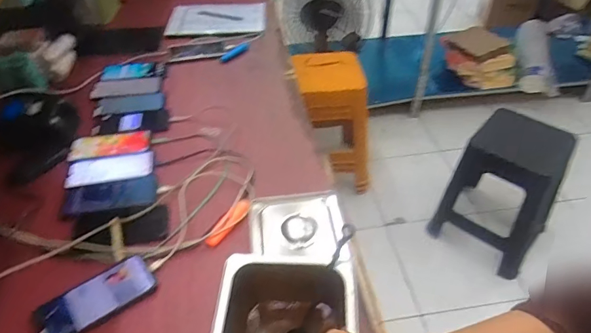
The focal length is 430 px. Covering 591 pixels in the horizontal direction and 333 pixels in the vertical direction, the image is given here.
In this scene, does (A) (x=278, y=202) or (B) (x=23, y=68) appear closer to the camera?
(A) (x=278, y=202)

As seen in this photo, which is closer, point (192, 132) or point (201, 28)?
point (192, 132)

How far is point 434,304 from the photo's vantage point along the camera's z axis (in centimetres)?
168.4

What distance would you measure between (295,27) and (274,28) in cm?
120.7

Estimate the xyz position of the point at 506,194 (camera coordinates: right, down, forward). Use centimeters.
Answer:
(92.0, 12.2, 186.5)

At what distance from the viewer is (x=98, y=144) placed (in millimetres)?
926

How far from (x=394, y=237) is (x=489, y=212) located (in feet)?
1.492

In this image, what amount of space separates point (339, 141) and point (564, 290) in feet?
5.625

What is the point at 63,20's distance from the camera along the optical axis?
1.282 metres

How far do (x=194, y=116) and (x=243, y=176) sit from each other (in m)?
0.278

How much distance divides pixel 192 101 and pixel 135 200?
1.176 feet

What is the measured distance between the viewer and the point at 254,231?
2.411 feet

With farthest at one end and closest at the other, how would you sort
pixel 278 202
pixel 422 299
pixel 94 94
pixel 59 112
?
pixel 422 299, pixel 94 94, pixel 59 112, pixel 278 202

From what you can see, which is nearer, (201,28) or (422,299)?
(201,28)

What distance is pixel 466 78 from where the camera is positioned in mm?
2250

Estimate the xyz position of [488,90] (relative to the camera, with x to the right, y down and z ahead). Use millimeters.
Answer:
(1028, -403, 2274)

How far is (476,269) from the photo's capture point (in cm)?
173.4

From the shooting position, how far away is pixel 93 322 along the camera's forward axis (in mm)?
624

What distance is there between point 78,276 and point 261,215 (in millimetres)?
310

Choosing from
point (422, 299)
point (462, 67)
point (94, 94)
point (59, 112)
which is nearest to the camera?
point (59, 112)

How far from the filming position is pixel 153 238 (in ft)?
2.453

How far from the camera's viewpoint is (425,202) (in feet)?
6.278

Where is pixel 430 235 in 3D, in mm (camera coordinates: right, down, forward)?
(552, 281, 1750)
